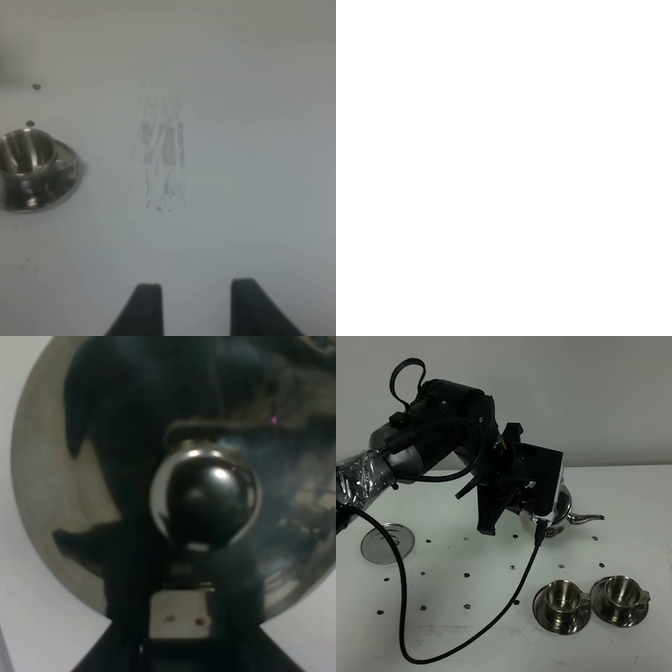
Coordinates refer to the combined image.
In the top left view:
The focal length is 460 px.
Right now, the cups near (24, 154) is 35.6 cm from the gripper tips.
